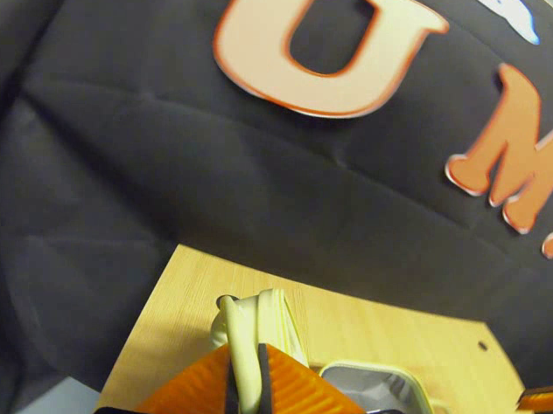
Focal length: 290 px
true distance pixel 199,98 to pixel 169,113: 5.6 centimetres
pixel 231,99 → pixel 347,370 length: 51.4 centimetres
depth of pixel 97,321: 52.7 centimetres
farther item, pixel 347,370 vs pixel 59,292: pixel 59,292
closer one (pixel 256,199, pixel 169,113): pixel 169,113
